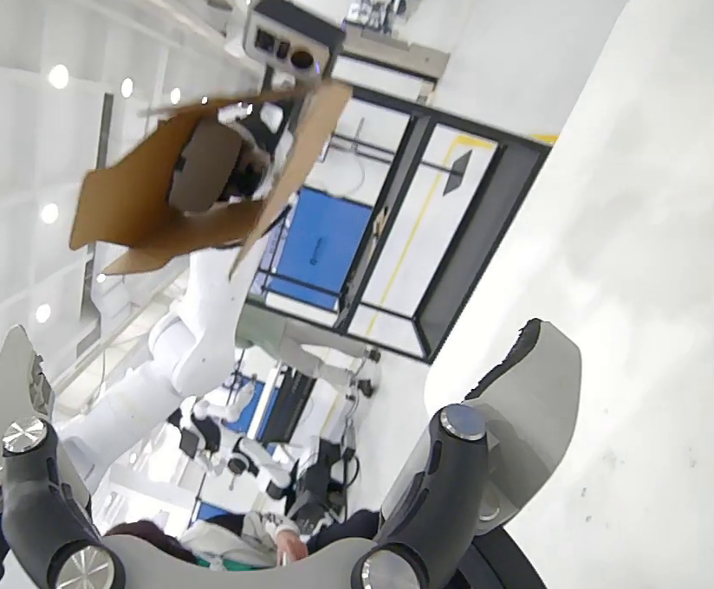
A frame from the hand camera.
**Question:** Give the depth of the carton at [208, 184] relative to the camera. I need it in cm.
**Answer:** 20.4cm.

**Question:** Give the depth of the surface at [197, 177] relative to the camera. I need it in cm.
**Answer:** 20.0cm.

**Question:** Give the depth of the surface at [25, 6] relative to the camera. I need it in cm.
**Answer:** 291.0cm.

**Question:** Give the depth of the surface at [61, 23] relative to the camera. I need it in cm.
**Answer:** 330.6cm.

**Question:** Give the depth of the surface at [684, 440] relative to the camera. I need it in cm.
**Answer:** 30.4cm.

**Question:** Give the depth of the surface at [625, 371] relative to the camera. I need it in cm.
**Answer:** 37.0cm.

